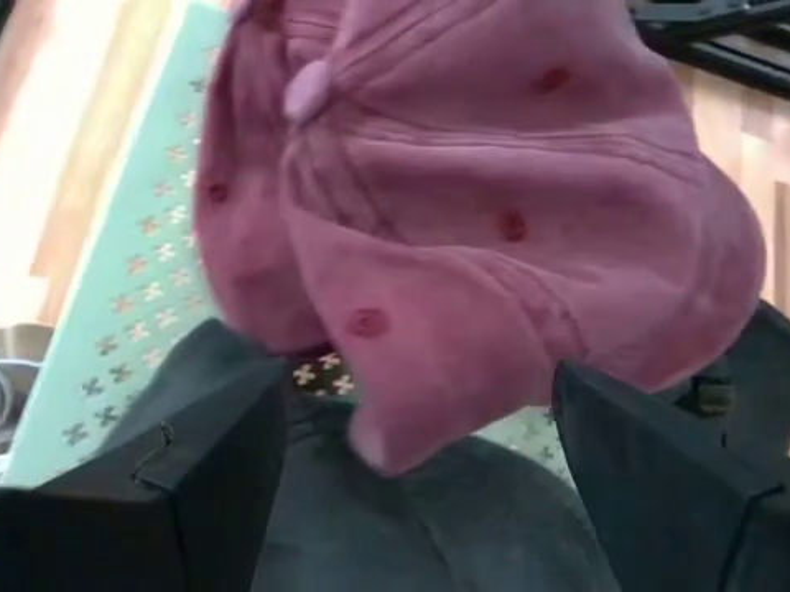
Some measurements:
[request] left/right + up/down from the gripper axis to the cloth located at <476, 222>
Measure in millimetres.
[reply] 21 millimetres right, 22 millimetres up
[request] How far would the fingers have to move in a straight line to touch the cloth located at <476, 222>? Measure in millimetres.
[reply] 73 millimetres
